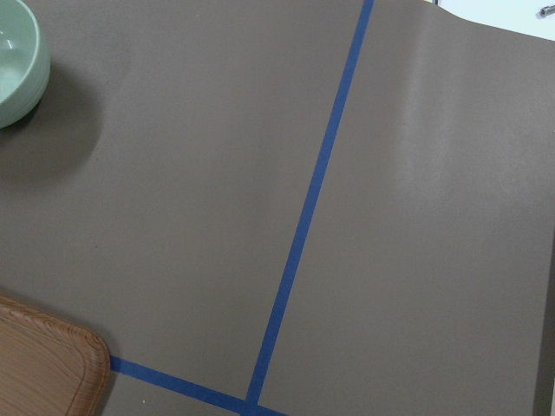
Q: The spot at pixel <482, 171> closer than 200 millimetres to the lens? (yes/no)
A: No
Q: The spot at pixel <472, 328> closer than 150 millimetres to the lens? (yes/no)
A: No
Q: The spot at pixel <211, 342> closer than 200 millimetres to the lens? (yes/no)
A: No
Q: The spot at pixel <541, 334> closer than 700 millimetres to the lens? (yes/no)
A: Yes
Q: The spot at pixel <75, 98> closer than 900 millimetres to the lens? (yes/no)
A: Yes
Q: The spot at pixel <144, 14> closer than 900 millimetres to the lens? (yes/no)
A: Yes
